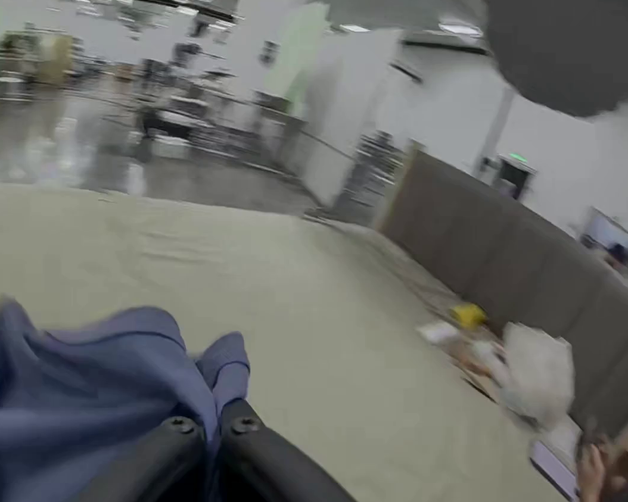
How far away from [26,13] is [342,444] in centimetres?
735.2

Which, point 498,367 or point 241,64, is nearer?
point 498,367

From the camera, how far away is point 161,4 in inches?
198.46

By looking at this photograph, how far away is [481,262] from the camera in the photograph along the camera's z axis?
98.1 cm

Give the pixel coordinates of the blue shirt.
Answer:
(73, 415)

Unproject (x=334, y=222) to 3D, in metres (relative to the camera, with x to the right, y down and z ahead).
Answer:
(0.077, -0.104, 1.247)

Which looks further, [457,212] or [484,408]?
[457,212]

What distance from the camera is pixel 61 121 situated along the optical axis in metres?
3.205

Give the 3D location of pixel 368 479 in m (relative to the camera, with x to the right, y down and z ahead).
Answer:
(0.089, 0.285, 0.371)

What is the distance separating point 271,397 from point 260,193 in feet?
8.968

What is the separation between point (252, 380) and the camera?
1.457 ft

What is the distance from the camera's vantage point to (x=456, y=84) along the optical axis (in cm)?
701.4

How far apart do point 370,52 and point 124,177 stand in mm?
2437

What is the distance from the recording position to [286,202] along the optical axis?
3056 mm

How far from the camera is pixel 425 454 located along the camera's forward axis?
446 millimetres

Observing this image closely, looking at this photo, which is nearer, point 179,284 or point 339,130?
point 179,284

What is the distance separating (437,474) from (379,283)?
0.551 meters

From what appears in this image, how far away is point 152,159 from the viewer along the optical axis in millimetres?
2920
